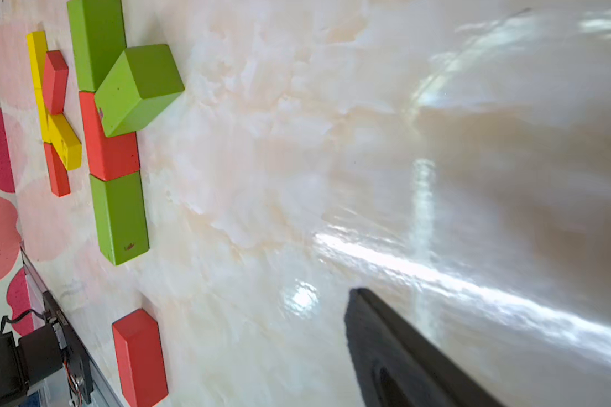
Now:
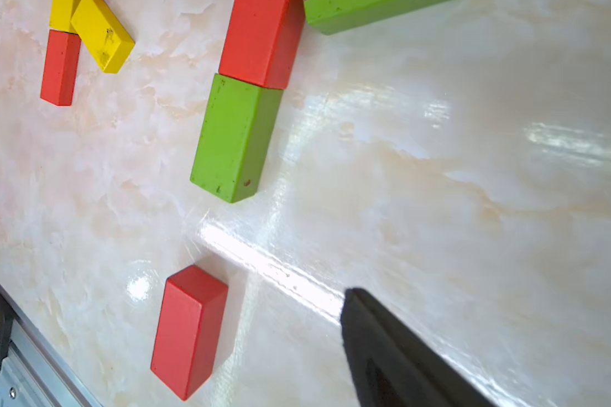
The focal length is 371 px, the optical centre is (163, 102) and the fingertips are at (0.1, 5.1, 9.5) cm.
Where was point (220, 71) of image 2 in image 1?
[90, 171]
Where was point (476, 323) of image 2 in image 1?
[252, 339]
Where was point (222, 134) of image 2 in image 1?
[101, 216]
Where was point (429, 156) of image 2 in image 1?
[202, 211]
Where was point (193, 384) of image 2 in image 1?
[145, 403]
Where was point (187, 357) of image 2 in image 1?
[133, 382]
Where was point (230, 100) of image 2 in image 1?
[97, 191]
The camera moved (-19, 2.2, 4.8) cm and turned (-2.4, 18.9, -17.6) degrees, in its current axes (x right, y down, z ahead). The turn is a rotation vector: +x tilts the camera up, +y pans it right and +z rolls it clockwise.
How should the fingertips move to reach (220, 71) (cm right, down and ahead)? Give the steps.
Same point in image 1: (90, 171)
Lens distortion: small
Without the rotation = (90, 171) rotated by (2.4, -18.9, 17.6) degrees = (-67, 115)
Parallax in x = -67 − 220 = -287 px
Pixels from centre = -67 − 163 = -230 px
Depth = (focal length × move right − pixels from centre × move ahead) ÷ parallax = (371 × (-19) − (-230) × 4.8) ÷ (-287) = (-7049 − (-1104)) ÷ (-287) = -5945 ÷ (-287) = 20.7 cm
Right of the camera = (x − centre x) × depth ÷ focal length = (220 − 163) × 20.7 ÷ 371 = 3.2 cm
Down from the camera = (y − centre y) × depth ÷ focal length = (71 − 102) × 20.7 ÷ 371 = -1.7 cm
Offset = (right, down, depth) − fingertips = (3.2, -1.7, 20.7) − (0.1, 5.1, 9.5) = (3.1, -6.8, 11.2) cm
Between the fingers? no
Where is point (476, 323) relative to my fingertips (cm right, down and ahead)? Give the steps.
Same point in image 1: (252, 339)
Lens distortion: small
Without the rotation = (252, 339) rotated by (2.4, -18.9, 17.6) degrees = (57, 316)
Parallax in x = 57 − 476 = -419 px
Pixels from centre = 57 − 163 = -106 px
Depth = (focal length × move right − pixels from centre × move ahead) ÷ parallax = (371 × (-19) − (-106) × 4.8) ÷ (-419) = (-7049 − (-508.8)) ÷ (-419) = -6540.2 ÷ (-419) = 15.6 cm
Right of the camera ≈ 13.2 cm
Down from the camera ≈ 8.7 cm
Offset = (right, down, depth) − fingertips = (13.2, 8.7, 15.6) − (0.1, 5.1, 9.5) = (13.1, 3.6, 6.1) cm
Between the fingers? no
